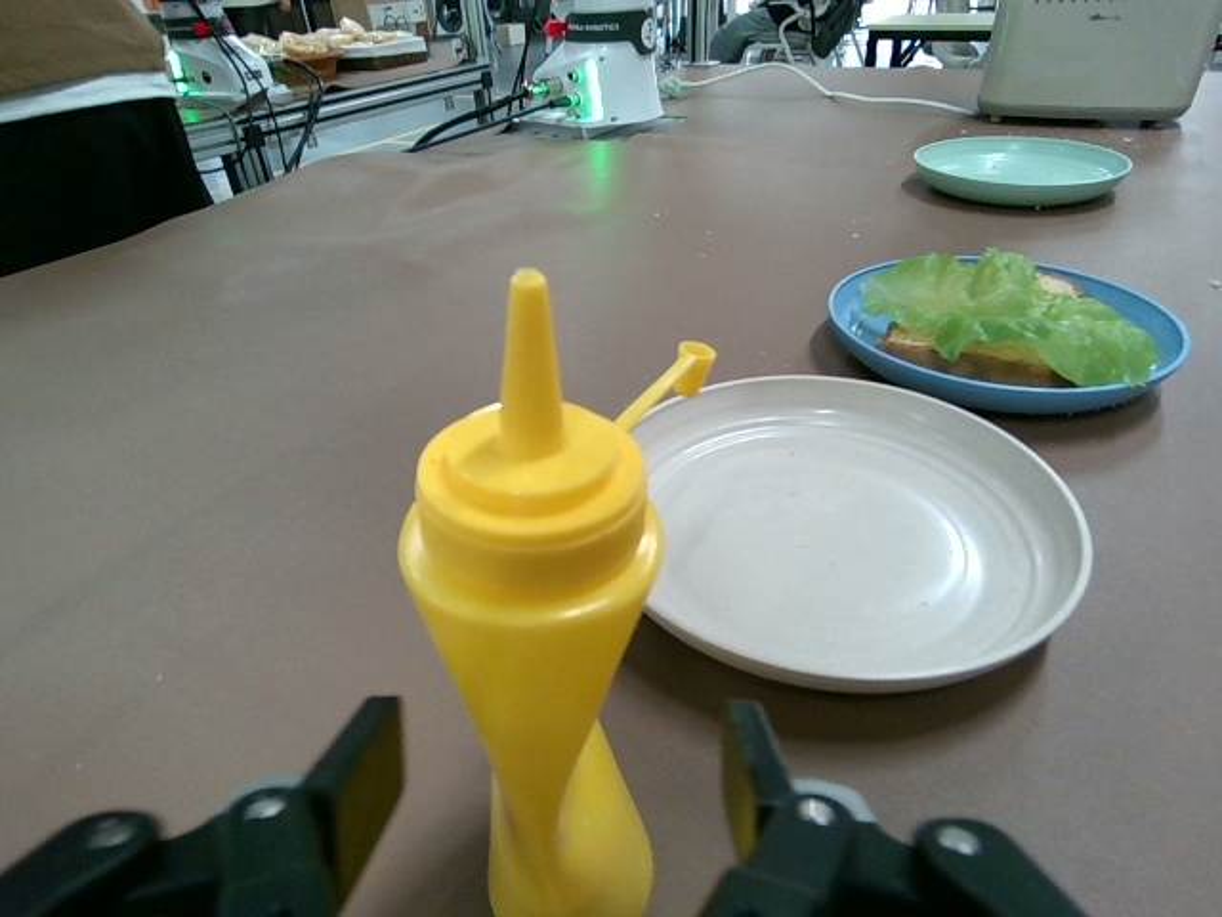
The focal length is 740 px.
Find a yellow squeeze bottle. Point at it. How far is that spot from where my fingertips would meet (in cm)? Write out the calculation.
Where the fingertips would meet: pixel (567, 731), depth: about 16.4 cm
Yellow squeeze bottle: pixel (537, 574), depth: about 11.2 cm
Forward = object depth - fingertip depth = 11.2 - 16.4 = -5.2 cm
Right of the fingertips: about -0.1 cm
Down from the fingertips: about -4.3 cm
Straight-line distance = sqrt(forward^2 + right^2 + down^2) = sqrt((-5.2)^2 + (-0.1)^2 + (-4.3)^2) = 6.7 cm
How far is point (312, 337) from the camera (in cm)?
51.9
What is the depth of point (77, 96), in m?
0.748
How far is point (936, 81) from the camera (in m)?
1.315
